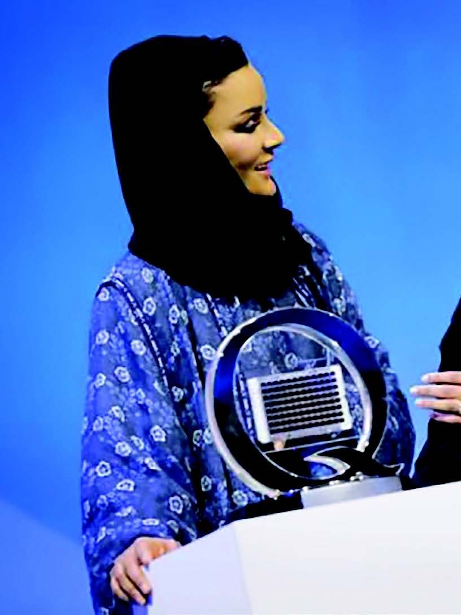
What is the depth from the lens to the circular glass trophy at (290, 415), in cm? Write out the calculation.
Edge pixels: (205, 403), (388, 403)
Real size across the line of sight ≈ 24.2 cm
Apparent size = 388 - 205 = 183 px
Focal length ≈ 4490 px
Distance from the camera = focal length · real size / apparent size = 4490 · 24.2 / 183 = 593.8 cm
